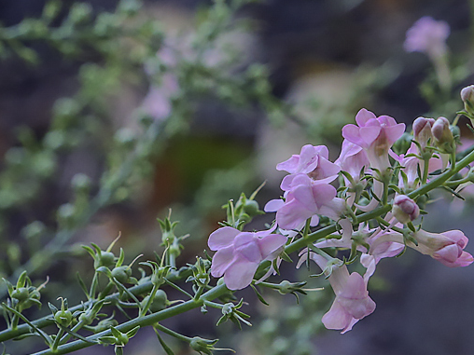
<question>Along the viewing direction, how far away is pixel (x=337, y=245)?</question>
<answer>About 19.3 centimeters.</answer>
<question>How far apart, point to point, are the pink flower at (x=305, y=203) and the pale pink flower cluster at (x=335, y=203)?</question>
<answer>They're about 0.6 centimeters apart.</answer>
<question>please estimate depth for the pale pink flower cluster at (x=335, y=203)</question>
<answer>19.0 centimeters from the camera.</answer>
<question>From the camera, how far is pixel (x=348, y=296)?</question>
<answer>19.6 centimeters.</answer>
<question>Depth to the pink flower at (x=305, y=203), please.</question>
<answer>That's 18.7 centimeters.</answer>
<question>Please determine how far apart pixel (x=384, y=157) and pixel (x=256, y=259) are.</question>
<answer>Somewhere around 2.6 centimeters.</answer>
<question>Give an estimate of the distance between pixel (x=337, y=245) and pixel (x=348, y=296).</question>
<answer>That's roughly 0.9 centimeters.</answer>
